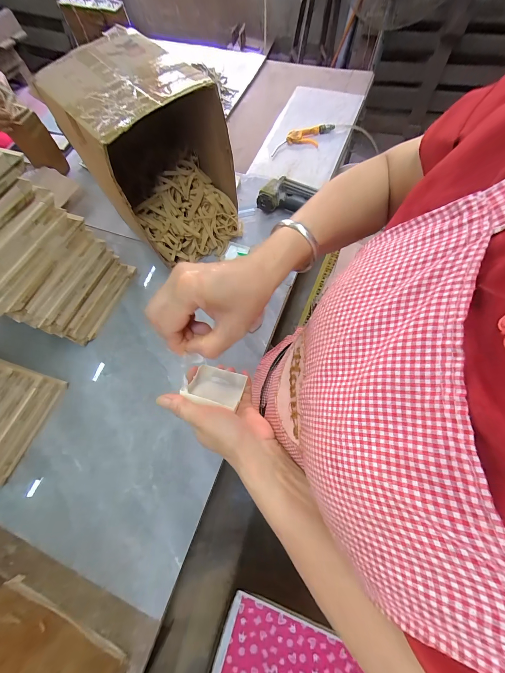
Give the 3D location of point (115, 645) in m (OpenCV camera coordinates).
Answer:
(-0.259, 0.587, 0.477)

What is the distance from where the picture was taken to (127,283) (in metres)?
0.738

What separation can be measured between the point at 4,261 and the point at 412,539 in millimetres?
669

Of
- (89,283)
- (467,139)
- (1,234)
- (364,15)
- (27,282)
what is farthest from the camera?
(364,15)

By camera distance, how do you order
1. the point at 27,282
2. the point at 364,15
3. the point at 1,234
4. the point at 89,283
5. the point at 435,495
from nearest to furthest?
1. the point at 435,495
2. the point at 1,234
3. the point at 27,282
4. the point at 89,283
5. the point at 364,15

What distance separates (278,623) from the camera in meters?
0.665

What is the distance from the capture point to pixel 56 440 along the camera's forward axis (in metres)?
0.614

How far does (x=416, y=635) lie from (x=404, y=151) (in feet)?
1.317

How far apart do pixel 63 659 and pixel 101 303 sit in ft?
2.267

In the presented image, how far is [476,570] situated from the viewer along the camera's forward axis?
0.103 metres

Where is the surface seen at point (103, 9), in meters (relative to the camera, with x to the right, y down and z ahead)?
(-0.685, -1.497, 1.153)

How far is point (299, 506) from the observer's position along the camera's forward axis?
243 mm

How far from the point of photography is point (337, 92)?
106.9cm

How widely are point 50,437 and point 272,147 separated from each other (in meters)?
1.196

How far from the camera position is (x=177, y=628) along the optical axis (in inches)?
37.47

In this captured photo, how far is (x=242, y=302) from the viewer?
22.4 cm

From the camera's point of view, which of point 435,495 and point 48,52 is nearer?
point 435,495

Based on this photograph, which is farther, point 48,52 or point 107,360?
point 48,52

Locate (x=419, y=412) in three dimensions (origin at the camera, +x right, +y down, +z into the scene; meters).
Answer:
(0.087, 0.040, 0.132)

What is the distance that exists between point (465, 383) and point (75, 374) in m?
0.801

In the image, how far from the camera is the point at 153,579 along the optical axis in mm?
504

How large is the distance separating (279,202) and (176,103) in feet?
1.385

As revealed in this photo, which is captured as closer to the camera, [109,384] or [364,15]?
[109,384]
